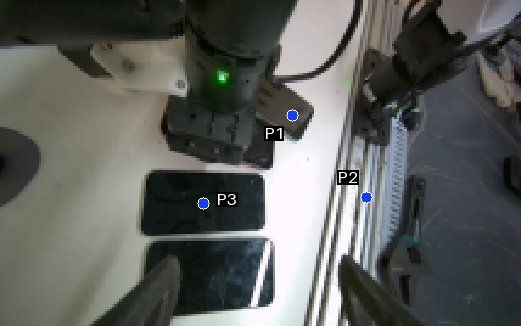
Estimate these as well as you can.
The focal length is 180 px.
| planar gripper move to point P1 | 2.1 inches to the right; 0.8 inches up |
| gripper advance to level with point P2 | 6.8 inches |
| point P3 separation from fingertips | 5.8 inches |
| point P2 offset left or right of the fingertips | 6.8 inches to the right |
